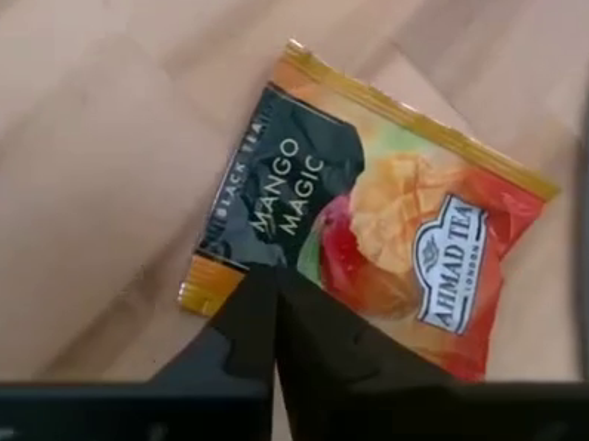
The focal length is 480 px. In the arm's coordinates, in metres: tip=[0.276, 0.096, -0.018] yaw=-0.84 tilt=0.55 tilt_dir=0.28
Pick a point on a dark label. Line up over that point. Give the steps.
Dark label: at (292, 182)
Where the gripper would land: (274, 290)
Gap right in the picture ≈ 0.000 m
Gap up in the picture ≈ 0.023 m
Picture right, in the arm's axes = (cos(yaw), sin(yaw)) = (cos(-0.84), sin(-0.84)) = (0.667, -0.745)
Picture up, in the arm's axes = (-sin(yaw), cos(yaw)) = (0.745, 0.667)
Move = gap right × picture right + gap up × picture up = 0.000 × (0.667, -0.745) + 0.023 × (0.745, 0.667) = (0.017, 0.015) m
Goal = tip + move = (0.276, 0.096) + (0.017, 0.015) = (0.293, 0.111) m
Distance to move = √(0.017² + 0.015²) = 0.023 m
Already lined up (within 0.02 m)? 0.023 ≥ 0.02, so no
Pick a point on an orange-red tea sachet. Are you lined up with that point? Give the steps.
Orange-red tea sachet: at (389, 216)
Where the gripper would land: (274, 290)
Gap right in the picture ≈ 0.024 m
Gap up in the picture ≈ 0.016 m
Picture right, in the arm's axes = (cos(yaw), sin(yaw)) = (cos(-0.84), sin(-0.84)) = (0.667, -0.745)
Picture up, in the arm's axes = (-sin(yaw), cos(yaw)) = (0.745, 0.667)
Move = gap right × picture right + gap up × picture up = 0.024 × (0.667, -0.745) + 0.016 × (0.745, 0.667) = (0.028, -0.007) m
Goal = tip + move = (0.276, 0.096) + (0.028, -0.007) = (0.304, 0.089) m
Distance to move = √(0.028² + (-0.007)²) = 0.029 m
Lined up (within 0.02 m)? 0.029 ≥ 0.02, so no
